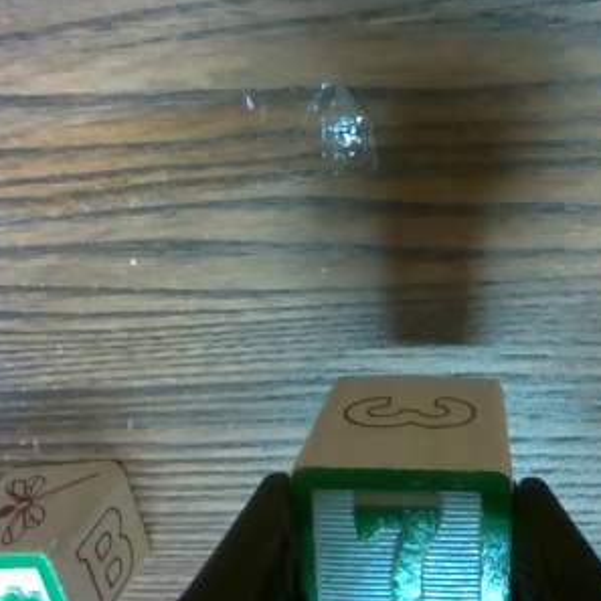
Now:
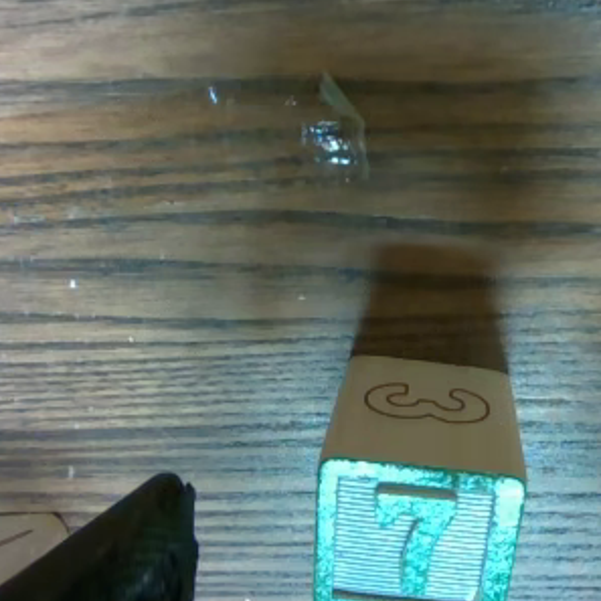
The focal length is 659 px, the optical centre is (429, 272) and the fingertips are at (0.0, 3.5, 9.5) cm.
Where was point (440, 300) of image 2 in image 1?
[440, 270]
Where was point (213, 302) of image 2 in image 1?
[249, 275]
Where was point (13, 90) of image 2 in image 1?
[86, 101]
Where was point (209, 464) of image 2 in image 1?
[246, 415]
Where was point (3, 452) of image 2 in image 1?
[73, 407]
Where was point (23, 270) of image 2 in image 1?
[93, 251]
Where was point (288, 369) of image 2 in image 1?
[312, 331]
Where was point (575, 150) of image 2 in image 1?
[548, 142]
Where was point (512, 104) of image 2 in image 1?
[494, 104]
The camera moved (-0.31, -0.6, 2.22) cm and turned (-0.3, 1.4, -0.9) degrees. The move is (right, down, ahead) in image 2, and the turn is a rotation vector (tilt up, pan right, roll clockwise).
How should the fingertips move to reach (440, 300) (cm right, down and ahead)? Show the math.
In image 1: (440, 270)
Lens distortion: small
Without the rotation = (440, 270) rotated by (0.3, -1.4, 0.9) degrees = (424, 267)
Shift in y = 267 - 300 = -33 px
Pixels from centre = 267 - 272 = -5 px
Depth = (focal length · move down - pixels from centre · move ahead) / shift = (659 · (-0.6) - (-5) · 2.22) / (-33) = (-395.4 - (-11.1)) / (-33) = -384.3 / (-33) = 11.6 cm
Right of the camera = (x - centre x) · depth / focal length = (440 - 429) · 11.6 / 659 = 0.2 cm
Down from the camera = (y - centre y) · depth / focal length = (300 - 272) · 11.6 / 659 = 0.5 cm
From the fingertips = (right, down, depth) - fingertips = (0.2, 0.5, 11.6) - (0.0, 3.5, 9.5) = (0.2, -3.0, 2.1) cm
Is that point where the fingertips would close? no
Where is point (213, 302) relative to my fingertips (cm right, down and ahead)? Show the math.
In image 1: (249, 275)
Lens distortion: small
Without the rotation = (249, 275) rotated by (0.3, -1.4, 0.9) degrees = (232, 269)
Shift in y = 269 - 302 = -33 px
Pixels from centre = 269 - 272 = -3 px
Depth = (focal length · move down - pixels from centre · move ahead) / shift = (659 · (-0.6) - (-3) · 2.22) / (-33) = (-395.4 - (-6.66)) / (-33) = -388.74 / (-33) = 11.8 cm
Right of the camera = (x - centre x) · depth / focal length = (213 - 429) · 11.8 / 659 = -3.9 cm
Down from the camera = (y - centre y) · depth / focal length = (302 - 272) · 11.8 / 659 = 0.5 cm
From the fingertips = (right, down, depth) - fingertips = (-3.9, 0.5, 11.8) - (0.0, 3.5, 9.5) = (-3.9, -3.0, 2.3) cm
Is that point where the fingertips would close? no
